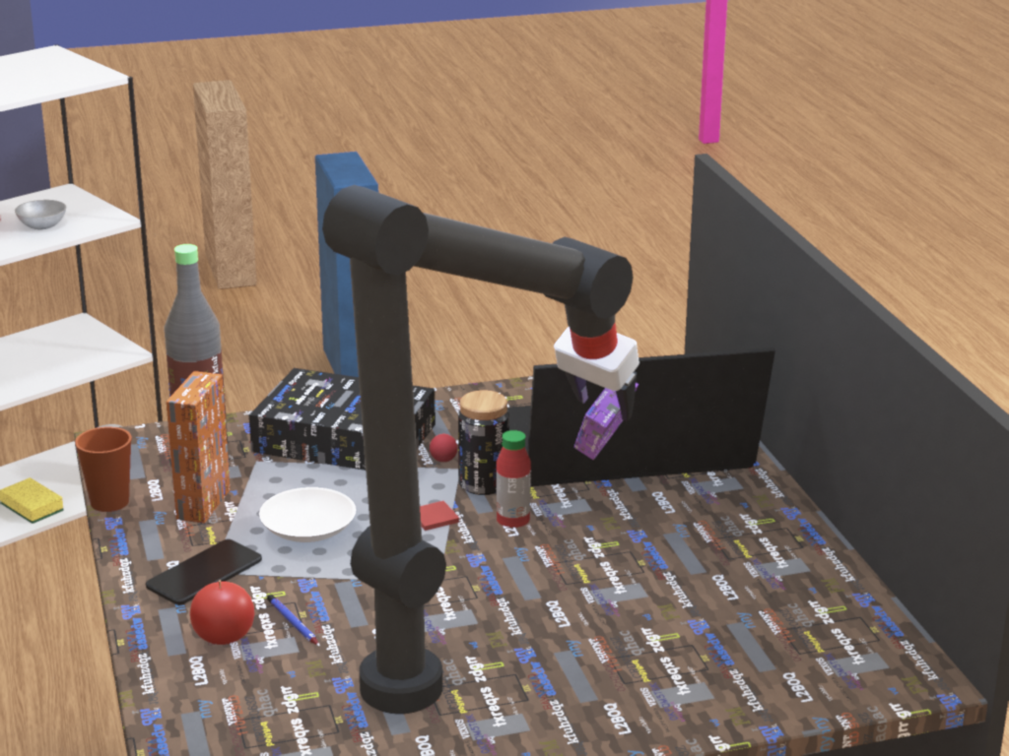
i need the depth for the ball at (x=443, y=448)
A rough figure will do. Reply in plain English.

Somewhere near 257 centimeters.

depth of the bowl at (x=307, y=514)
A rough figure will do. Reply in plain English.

245 centimeters, roughly.

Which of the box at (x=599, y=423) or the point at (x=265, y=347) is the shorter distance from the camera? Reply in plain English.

The box at (x=599, y=423) is in front.

